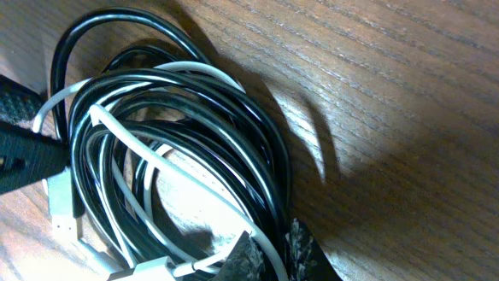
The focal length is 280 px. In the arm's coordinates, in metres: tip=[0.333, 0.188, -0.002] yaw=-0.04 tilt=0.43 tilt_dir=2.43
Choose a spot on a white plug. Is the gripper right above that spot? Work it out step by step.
White plug: at (128, 278)
Going straight down, the gripper lands at: (278, 242)
Gap right in the image: about -0.053 m
Gap up in the image: about -0.015 m
Image right, in the arm's axes = (cos(yaw), sin(yaw)) = (cos(-0.04), sin(-0.04)) = (0.999, -0.040)
Image up, in the arm's axes = (-sin(yaw), cos(yaw)) = (0.040, 0.999)
Move = gap right * image right + gap up * image up = -0.053 * (0.999, -0.040) + (-0.015) * (0.040, 0.999) = (-0.054, -0.013) m
Goal = tip + move = (0.333, 0.188) + (-0.054, -0.013) = (0.279, 0.175) m
Distance to move = sqrt((-0.054)^2 + (-0.013)^2) = 0.056 m
Lined up (within 0.02 m)? 0.056 >= 0.02, so no
